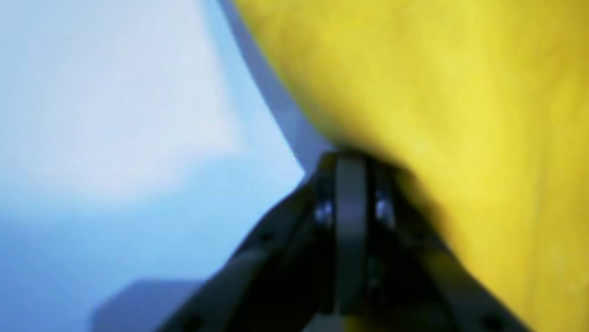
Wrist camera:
Identify whichever of point x=79, y=84 and point x=175, y=328 lies farther from the camera.

point x=79, y=84

In this picture, how far from the camera is point x=69, y=31? Round it.

11 cm

how far away is point x=15, y=124 from point x=175, y=328
Round it.

8 cm

Is the gap between the camera and point x=15, y=124 smaller than 8 cm? Return a boolean.

false

what's the real distance point x=100, y=4 to point x=47, y=88
Round it.

3 cm

i need the depth for point x=100, y=4
Round it.

11 cm

